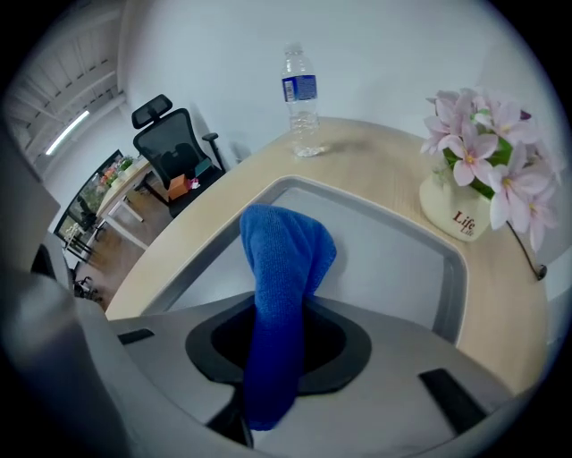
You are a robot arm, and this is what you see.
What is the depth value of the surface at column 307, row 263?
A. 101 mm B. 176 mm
A. 101 mm

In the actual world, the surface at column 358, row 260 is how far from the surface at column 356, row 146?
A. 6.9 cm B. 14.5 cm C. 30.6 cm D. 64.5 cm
C. 30.6 cm

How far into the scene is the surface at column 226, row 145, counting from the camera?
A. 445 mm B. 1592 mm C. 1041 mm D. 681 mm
C. 1041 mm

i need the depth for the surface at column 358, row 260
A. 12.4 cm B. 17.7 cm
A. 12.4 cm

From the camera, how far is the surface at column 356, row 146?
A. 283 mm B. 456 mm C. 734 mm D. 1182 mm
A. 283 mm

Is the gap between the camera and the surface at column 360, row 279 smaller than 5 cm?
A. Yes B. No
B. No

